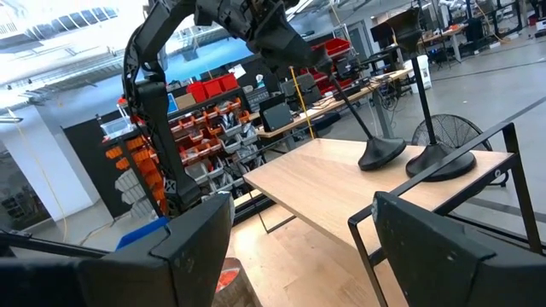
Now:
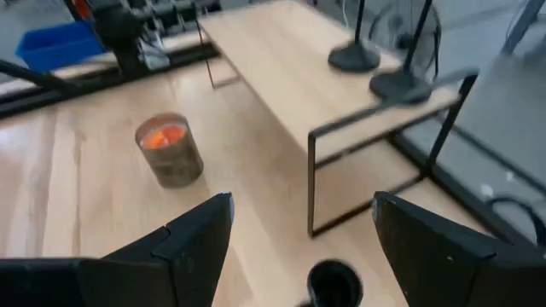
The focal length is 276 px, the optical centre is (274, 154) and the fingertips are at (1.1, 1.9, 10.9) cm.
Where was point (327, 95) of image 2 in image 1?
[364, 193]
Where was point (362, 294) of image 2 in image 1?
out of view
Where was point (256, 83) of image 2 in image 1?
[294, 204]
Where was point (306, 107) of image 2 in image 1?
[346, 208]
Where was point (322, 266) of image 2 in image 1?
out of view
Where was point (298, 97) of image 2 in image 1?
[337, 203]
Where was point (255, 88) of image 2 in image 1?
[293, 207]
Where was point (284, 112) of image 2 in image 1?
[325, 218]
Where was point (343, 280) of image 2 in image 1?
out of view
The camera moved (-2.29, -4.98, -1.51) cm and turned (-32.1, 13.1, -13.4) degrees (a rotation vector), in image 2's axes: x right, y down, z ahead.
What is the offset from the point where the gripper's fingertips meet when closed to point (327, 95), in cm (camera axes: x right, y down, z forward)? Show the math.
Same point in image 1: (364, 193)
Lens distortion: small
With the camera's turn undone = (364, 193) rotated by (32.1, -13.1, 13.4) degrees = (308, 47)
Shift in y = 47 − 95 = -48 px
Pixels from centre = 47 − 154 = -107 px
Depth = (focal length × move down − pixels from centre × move ahead) / shift = (276 × (-4.98) − (-107) × (-1.51)) / (-48) = (-1374.48 − 161.57) / (-48) = -1536.05 / (-48) = 32.0 cm
Right of the camera = (x − centre x) × depth / focal length = (327 − 274) × 32.0 / 276 = 6.1 cm
Down from the camera = (y − centre y) × depth / focal length = (95 − 154) × 32.0 / 276 = -6.8 cm
Offset = (right, down, depth) − fingertips = (6.1, -6.8, 32.0) − (1.1, 1.9, 10.9) = (5.0, -8.7, 21.1) cm
Between the fingers? no
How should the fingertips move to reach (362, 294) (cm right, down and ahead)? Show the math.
Same point in image 1: out of view, so can't triangulate
Estimated depth ≈ 16.3 cm
Right of the camera = (x − centre x) × depth / focal length = (362 − 274) × 16.3 / 276 = 5.2 cm
Down from the camera = (y − centre y) × depth / focal length = (294 − 154) × 16.3 / 276 = 8.3 cm
Offset = (right, down, depth) − fingertips = (5.2, 8.3, 16.3) − (1.1, 1.9, 10.9) = (4.1, 6.4, 5.4) cm
Between the fingers? no
